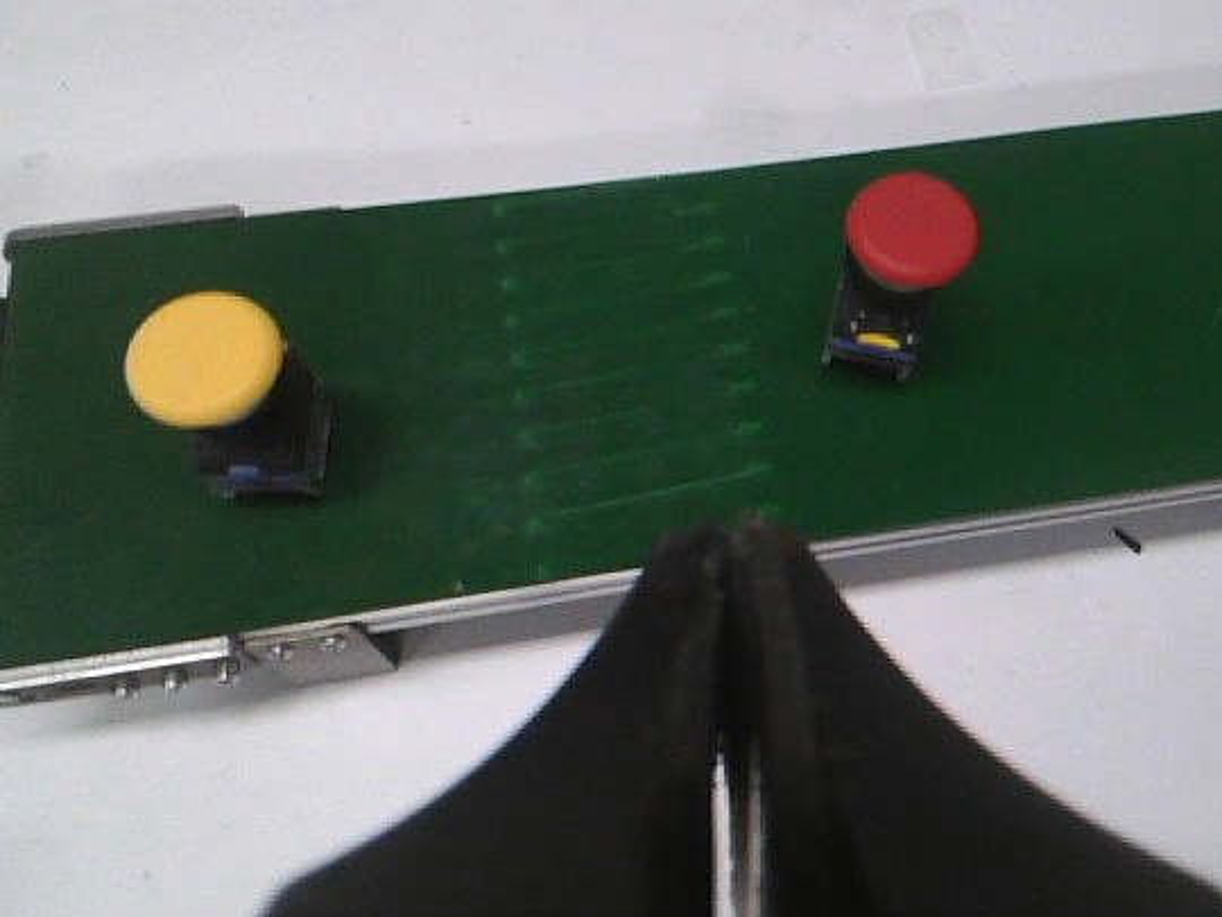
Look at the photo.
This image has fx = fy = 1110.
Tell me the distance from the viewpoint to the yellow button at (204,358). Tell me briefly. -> Somewhere near 30 centimetres.
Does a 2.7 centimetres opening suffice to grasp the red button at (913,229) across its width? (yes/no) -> No
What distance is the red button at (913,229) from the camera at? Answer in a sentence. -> I'd estimate 33 centimetres.
